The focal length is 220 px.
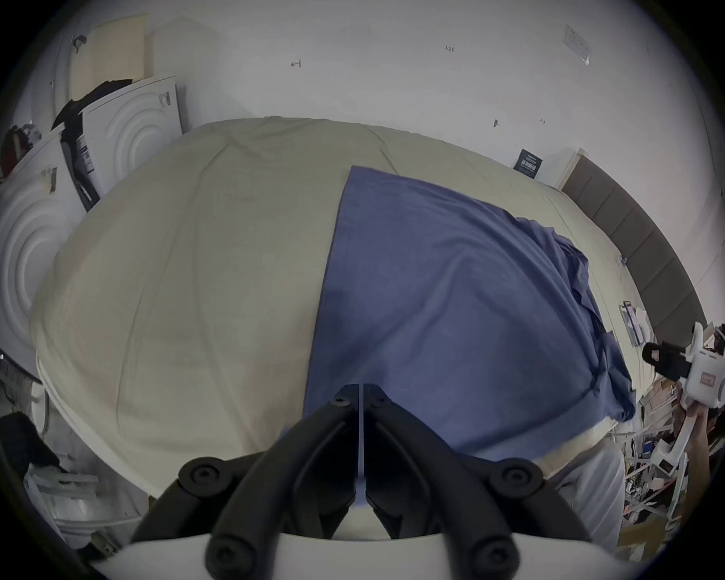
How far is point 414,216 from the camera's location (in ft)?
1.122

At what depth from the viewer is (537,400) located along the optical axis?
189mm

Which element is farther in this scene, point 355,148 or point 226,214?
point 355,148

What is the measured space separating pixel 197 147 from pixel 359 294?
70.8 cm

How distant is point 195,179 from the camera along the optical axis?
343mm

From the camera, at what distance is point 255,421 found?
15.2 cm

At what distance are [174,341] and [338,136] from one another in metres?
0.670

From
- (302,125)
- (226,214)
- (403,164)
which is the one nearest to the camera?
(226,214)

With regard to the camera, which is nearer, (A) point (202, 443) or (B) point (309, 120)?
(A) point (202, 443)

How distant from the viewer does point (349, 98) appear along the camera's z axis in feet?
2.432

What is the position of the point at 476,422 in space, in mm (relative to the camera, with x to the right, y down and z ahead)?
(114, 132, 174)

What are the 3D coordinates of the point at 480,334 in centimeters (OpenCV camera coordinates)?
(14.0, 5.3, 23.5)

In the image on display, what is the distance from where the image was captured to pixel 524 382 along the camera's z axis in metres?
0.202

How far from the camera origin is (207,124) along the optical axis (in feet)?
2.123

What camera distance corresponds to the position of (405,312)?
0.782ft

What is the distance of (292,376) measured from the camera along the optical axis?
0.597 ft

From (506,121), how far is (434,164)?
75.6 centimetres

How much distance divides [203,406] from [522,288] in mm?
440

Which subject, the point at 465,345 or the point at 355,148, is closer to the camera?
the point at 465,345

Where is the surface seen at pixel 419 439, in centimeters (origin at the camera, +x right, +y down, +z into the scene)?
(1.9, 5.0, 6.1)

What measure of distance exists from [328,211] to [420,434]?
1.038ft

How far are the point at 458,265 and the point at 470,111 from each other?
1.006m

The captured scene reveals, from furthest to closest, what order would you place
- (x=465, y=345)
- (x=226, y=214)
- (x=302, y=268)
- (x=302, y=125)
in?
(x=302, y=125) > (x=226, y=214) > (x=302, y=268) > (x=465, y=345)
